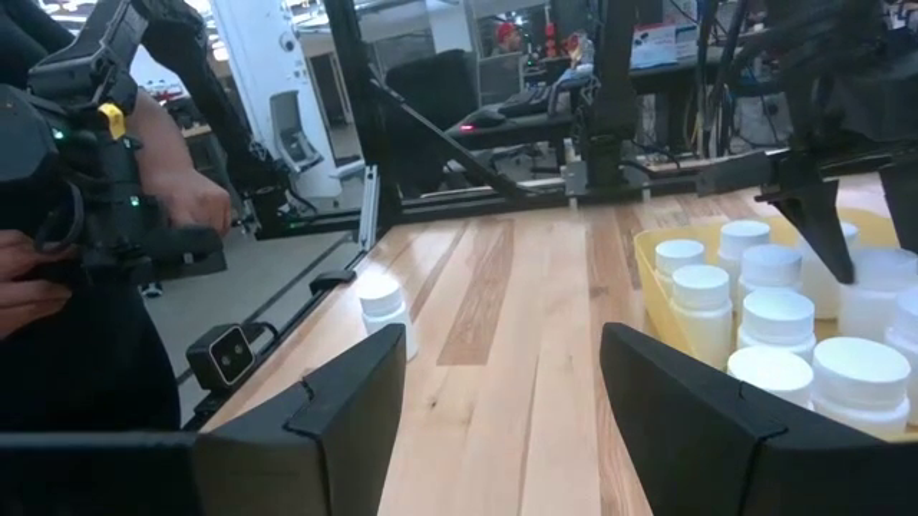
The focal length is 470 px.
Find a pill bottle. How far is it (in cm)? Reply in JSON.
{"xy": [680, 252], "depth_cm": 35.7}
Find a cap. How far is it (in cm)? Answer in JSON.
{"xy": [699, 280], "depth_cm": 31.6}
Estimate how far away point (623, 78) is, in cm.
62.4
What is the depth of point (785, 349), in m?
0.261
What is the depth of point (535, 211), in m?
0.741
